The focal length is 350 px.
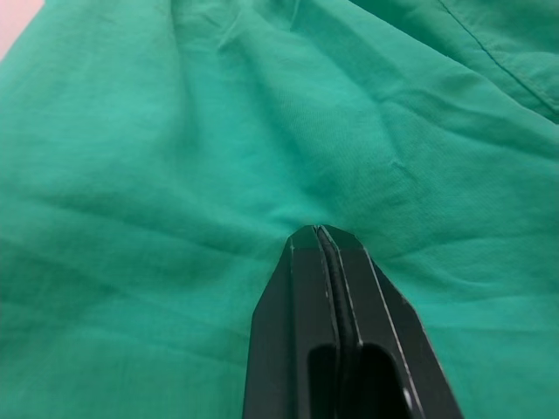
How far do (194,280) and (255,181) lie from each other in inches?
1.31

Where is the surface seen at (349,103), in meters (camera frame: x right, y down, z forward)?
(0.021, -0.032, 0.105)

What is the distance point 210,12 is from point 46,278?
0.348 ft

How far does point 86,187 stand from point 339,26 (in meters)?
0.093

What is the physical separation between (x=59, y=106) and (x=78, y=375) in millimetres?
66

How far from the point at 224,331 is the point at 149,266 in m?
0.023

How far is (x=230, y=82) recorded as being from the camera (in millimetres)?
114

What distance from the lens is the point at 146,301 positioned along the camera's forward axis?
7.7cm

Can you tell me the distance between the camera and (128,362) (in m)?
0.070

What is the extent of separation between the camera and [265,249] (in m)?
0.089

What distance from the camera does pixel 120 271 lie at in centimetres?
7.7

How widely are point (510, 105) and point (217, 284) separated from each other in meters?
0.094

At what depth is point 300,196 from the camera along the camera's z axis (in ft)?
0.322

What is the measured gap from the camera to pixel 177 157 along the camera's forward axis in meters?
0.093

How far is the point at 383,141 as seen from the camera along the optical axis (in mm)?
99

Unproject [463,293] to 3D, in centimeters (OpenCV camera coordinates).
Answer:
(4.7, 2.2, 8.8)

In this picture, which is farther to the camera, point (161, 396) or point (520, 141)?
point (520, 141)

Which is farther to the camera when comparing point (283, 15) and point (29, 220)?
point (283, 15)

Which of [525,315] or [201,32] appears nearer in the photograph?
[525,315]

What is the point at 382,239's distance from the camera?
9.4 cm

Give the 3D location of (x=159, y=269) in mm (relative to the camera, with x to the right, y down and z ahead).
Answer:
(-28, 14, 80)
